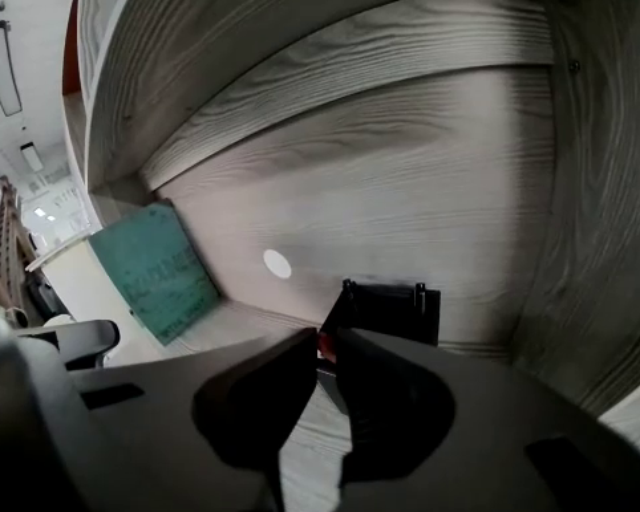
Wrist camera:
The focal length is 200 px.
* **the point at [456, 275] depth from viewpoint:** 16.7 cm.
* **the white round disc at pixel [278, 264] z distance from camera:** 27.9 cm.
* **spatial distance the black pen holder at pixel [388, 309] to the white round disc at pixel [278, 264]:** 16.6 cm.
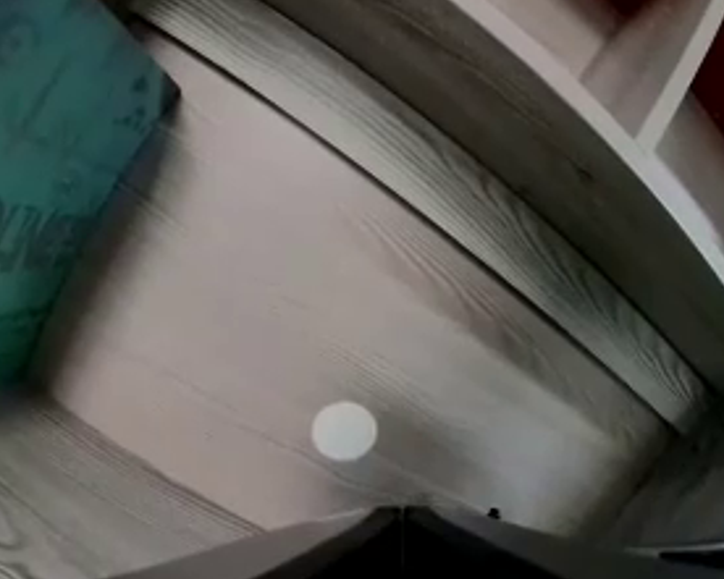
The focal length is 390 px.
* **the white round disc at pixel [344, 430] depth from viewpoint:** 28.9 cm.
* **the point at [103, 334] z distance from camera:** 26.6 cm.
* **spatial distance the white round disc at pixel [344, 430] to the point at [394, 410]:** 4.1 cm.
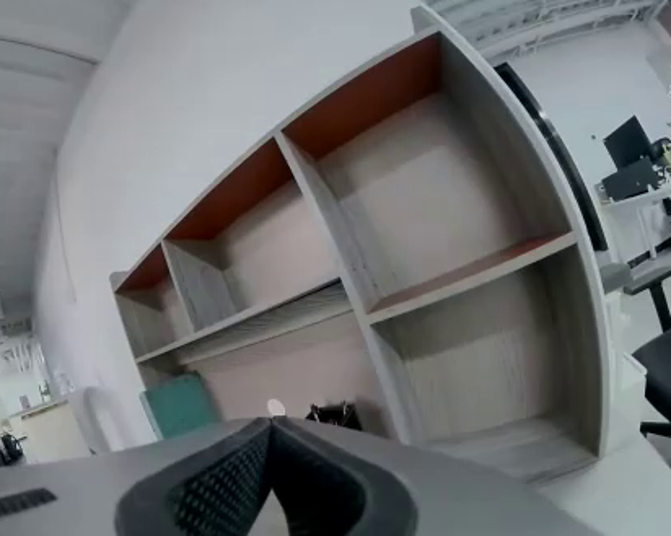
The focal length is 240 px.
* **the pen holder at pixel [333, 414] depth from viewpoint:** 40.1 cm.
* **the point at [153, 416] z distance from camera:** 41.5 cm.
* **spatial distance the point at [412, 214] to the pen holder at pixel [333, 414]:** 36.4 cm.
